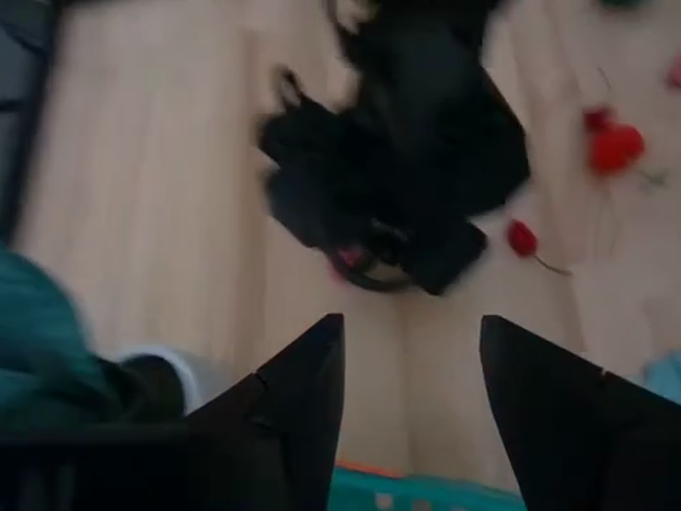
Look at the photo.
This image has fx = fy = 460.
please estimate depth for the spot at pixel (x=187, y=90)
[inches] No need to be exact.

About 21in from the camera.

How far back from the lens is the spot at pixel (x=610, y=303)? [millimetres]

It's roughly 333mm from the lens.

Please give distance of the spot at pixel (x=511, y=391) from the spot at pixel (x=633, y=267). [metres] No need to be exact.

Best guess: 0.32m.

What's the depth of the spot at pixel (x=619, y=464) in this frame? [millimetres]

About 55mm.

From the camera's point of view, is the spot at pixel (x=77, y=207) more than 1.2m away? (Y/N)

N.

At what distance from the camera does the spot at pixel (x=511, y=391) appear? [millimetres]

Depth: 86mm.

